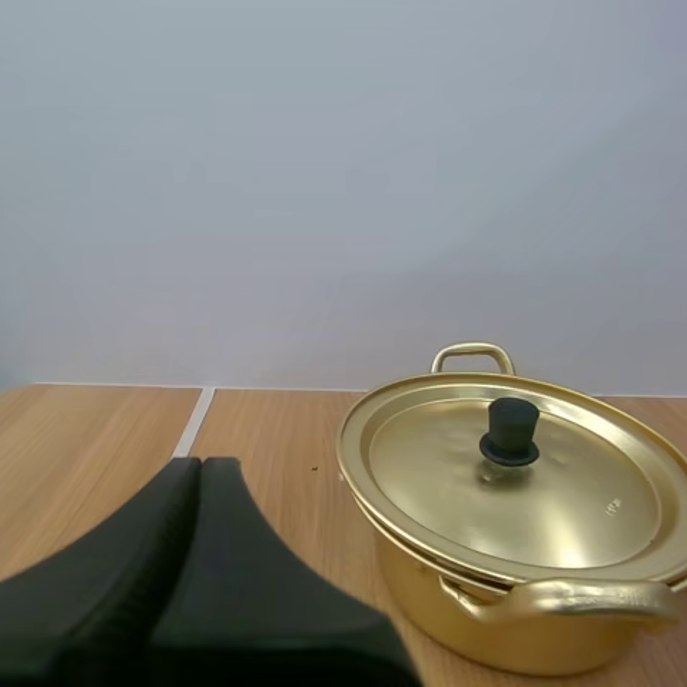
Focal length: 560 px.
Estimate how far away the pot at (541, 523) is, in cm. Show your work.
True size ≈ 16.2 cm
Opposite edges: (342, 425), (676, 605)
Size in pixels = √((676 − 342)² + (605 − 425)²) = 379 px
Depth = focal length × true size / size in pixels = 560 × 16.2 / 379 = 23.9 cm
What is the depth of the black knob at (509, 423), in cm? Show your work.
True size ≈ 3.2 cm
Opposite edges: (509, 398), (509, 465)
Size in pixels = 465 − 398 = 67 px
Depth = focal length × true size / size in pixels = 560 × 3.2 / 67 = 26.7 cm
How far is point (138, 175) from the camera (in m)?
0.452
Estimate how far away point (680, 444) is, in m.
0.402
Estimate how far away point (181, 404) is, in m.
0.503
